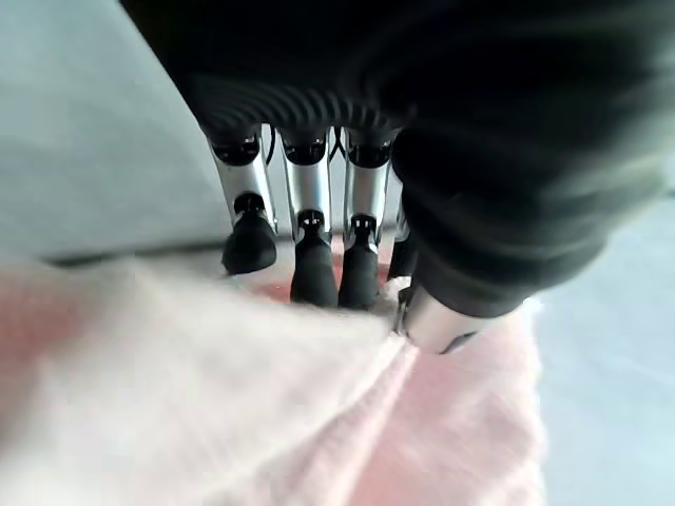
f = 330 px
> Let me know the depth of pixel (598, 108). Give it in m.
0.036 m.
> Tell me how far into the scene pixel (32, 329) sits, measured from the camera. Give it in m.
0.132 m.
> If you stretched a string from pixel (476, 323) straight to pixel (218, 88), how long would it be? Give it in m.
0.084 m.
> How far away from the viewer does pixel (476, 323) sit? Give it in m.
0.089 m.
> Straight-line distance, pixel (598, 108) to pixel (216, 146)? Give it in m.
0.118 m.
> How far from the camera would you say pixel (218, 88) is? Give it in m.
0.072 m.
